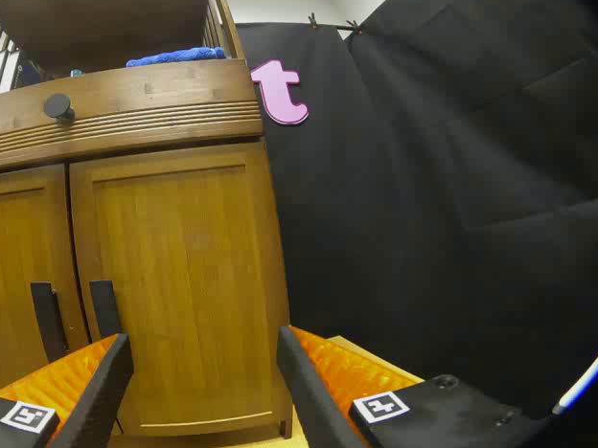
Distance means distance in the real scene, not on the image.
Q: So how far is the spot at (x=363, y=292) from the spot at (x=39, y=138)? Tell me briefly.
A: It comes to 109.9 cm.
Q: Not the pixel distance, the real one: how far is the spot at (x=99, y=288) from the spot at (x=119, y=213)? Tell me briefly.
A: About 11.3 cm.
Q: How far back from the lens is the spot at (x=109, y=20)? Tell me briefly.
A: Somewhere near 53.7 cm.
Q: How far into the scene is the spot at (x=99, y=288), counting from the camera? Tell me briefly.
A: About 30.9 cm.
Q: Tell me if the spot at (x=363, y=292) is beyond 210 cm from the camera. (Y/N)
A: N.
Q: Report the depth value at the spot at (x=218, y=78). Tell me briefly.
A: 37.8 cm, roughly.
